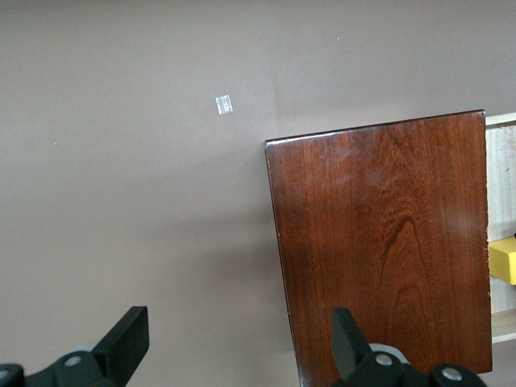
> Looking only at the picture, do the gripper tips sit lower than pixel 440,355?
no
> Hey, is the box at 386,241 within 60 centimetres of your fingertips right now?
yes
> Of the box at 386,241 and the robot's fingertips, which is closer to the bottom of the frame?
the robot's fingertips
